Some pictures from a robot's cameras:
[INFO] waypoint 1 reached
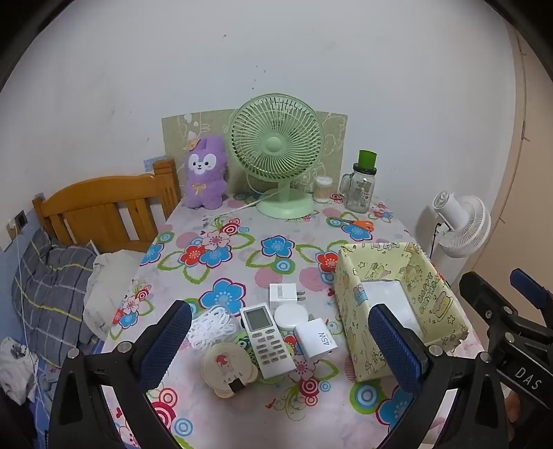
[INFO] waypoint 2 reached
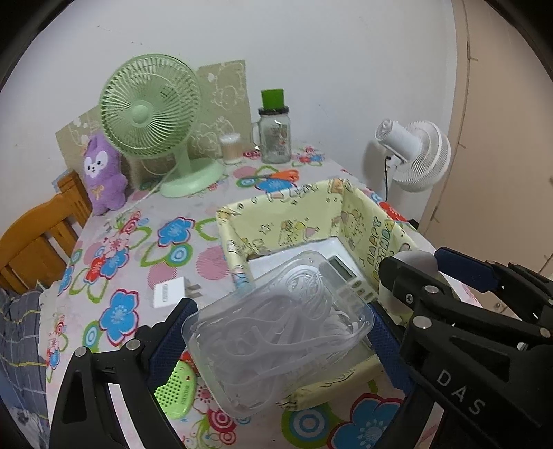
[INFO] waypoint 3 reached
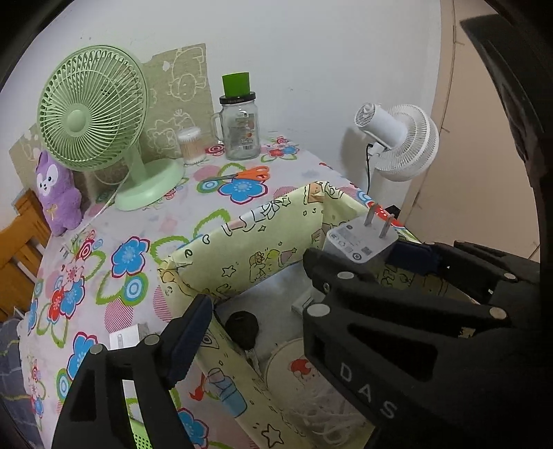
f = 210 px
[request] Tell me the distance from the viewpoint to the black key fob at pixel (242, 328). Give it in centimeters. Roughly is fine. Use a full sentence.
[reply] From where the picture was taken, the black key fob at pixel (242, 328) is about 18 cm away.
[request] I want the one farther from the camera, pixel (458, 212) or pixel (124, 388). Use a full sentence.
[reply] Of the pair pixel (458, 212) and pixel (124, 388), the one farther out is pixel (458, 212).
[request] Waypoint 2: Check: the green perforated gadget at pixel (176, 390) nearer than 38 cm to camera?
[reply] Yep.
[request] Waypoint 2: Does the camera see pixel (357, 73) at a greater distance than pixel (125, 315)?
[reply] Yep.
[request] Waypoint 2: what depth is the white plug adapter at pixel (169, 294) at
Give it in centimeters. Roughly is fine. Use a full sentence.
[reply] From the lens, the white plug adapter at pixel (169, 294) is about 23 cm away.
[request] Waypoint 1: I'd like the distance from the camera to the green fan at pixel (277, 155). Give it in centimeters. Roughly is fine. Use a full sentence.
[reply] Measured from the camera, the green fan at pixel (277, 155) is 43 cm away.
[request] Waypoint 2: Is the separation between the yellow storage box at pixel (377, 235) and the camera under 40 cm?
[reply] Yep.
